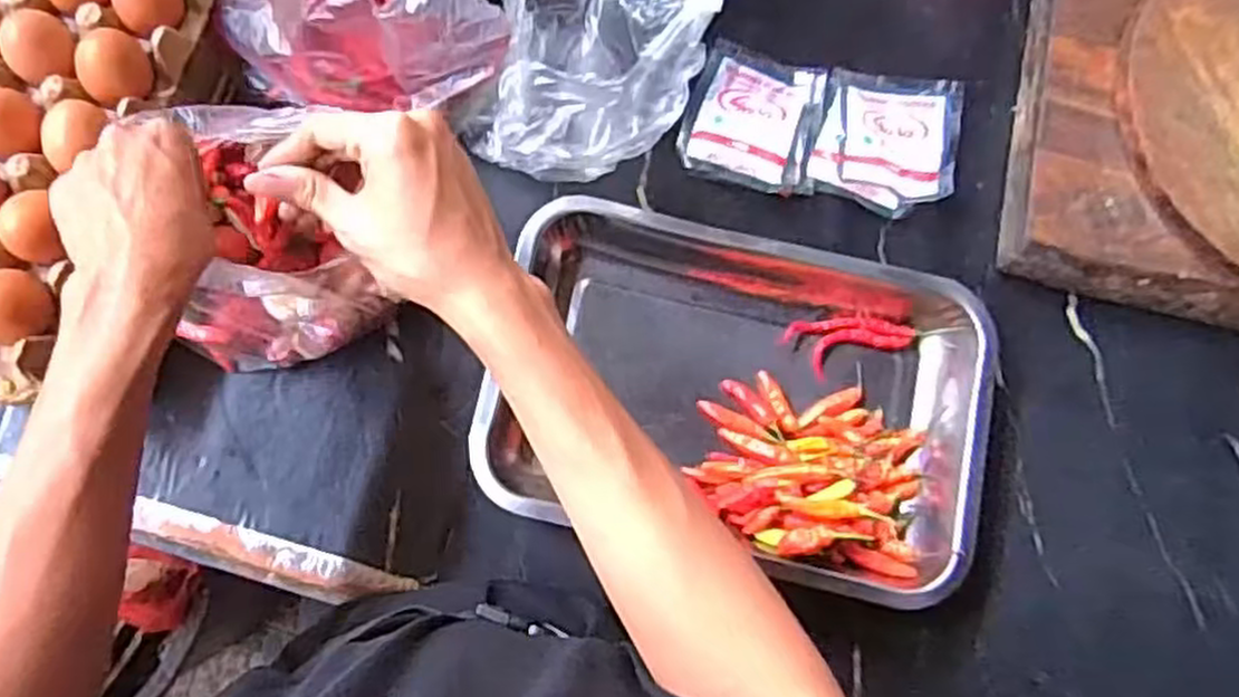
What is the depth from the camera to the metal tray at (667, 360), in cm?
53.5
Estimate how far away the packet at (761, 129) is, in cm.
58.8
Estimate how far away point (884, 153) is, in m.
0.57
